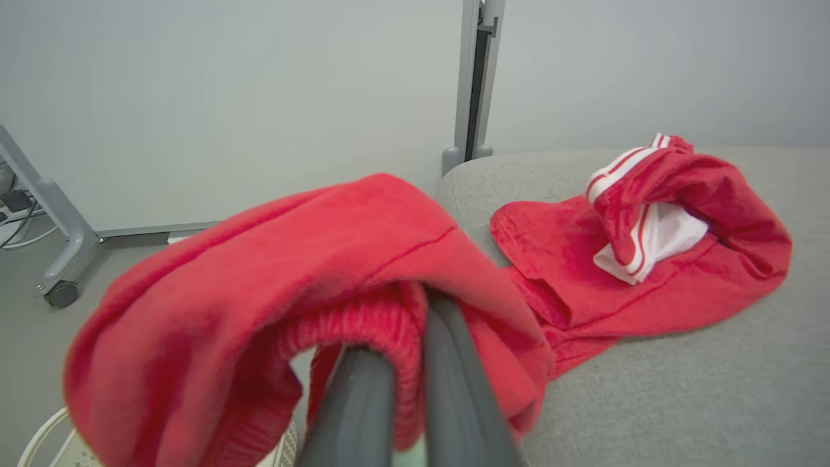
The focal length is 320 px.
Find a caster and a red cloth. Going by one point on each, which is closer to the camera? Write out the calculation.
Caster: pixel (61, 296), depth ≈ 68.1 cm
Red cloth: pixel (704, 284), depth ≈ 23.1 cm
Compare the depths: 23.1 < 68.1
Closer to the camera: red cloth
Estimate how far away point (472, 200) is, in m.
0.393
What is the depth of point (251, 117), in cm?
64.6
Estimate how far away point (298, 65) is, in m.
0.595
